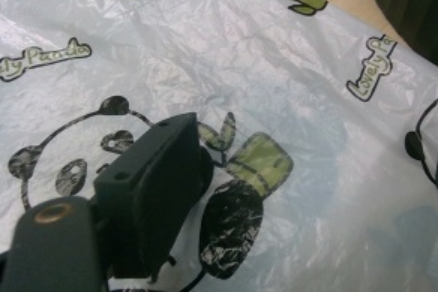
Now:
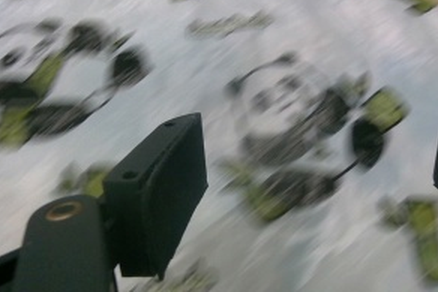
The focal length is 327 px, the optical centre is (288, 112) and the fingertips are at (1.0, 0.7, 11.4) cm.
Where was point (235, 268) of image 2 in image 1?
out of view
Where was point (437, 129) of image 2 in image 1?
[336, 181]
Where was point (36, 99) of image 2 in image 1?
out of view
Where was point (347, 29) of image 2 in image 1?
[205, 47]
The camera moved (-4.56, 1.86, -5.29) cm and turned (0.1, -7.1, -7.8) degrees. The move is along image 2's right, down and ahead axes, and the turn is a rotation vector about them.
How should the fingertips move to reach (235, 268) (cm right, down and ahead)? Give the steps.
In image 1: out of view, so can't triangulate
Estimated depth: about 12.5 cm
Right of the camera = (x - centre x) * depth / focal length = (235 - 288) * 12.5 / 327 = -2.0 cm
Down from the camera = (y - centre y) * depth / focal length = (268 - 112) * 12.5 / 327 = 6.0 cm
From the fingertips = (right, down, depth) - fingertips = (-2.0, 6.0, 12.5) - (1.0, 0.7, 11.4) = (-3.0, 5.3, 1.1) cm
If I closed now, would that point be between the fingertips? no
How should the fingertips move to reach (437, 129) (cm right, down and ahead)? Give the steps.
In image 1: (336, 181)
Lens distortion: small
Without the rotation = (336, 181) rotated by (-0.1, 7.1, 7.8) degrees = (368, 192)
Shift in x = 368 - 437 = -69 px
Pixels from centre = 368 - 288 = 80 px
Depth = (focal length * move right - pixels from centre * move ahead) / shift = (327 * (-4.56) - 80 * (-5.29)) / (-69) = (-1491.12 - (-423.2)) / (-69) = -1067.92 / (-69) = 15.5 cm
Right of the camera = (x - centre x) * depth / focal length = (437 - 288) * 15.5 / 327 = 7.1 cm
Down from the camera = (y - centre y) * depth / focal length = (129 - 112) * 15.5 / 327 = 0.8 cm
From the fingertips = (right, down, depth) - fingertips = (7.1, 0.8, 15.5) - (1.0, 0.7, 11.4) = (6.1, 0.1, 4.1) cm
If I closed now, would that point be between the fingertips? no
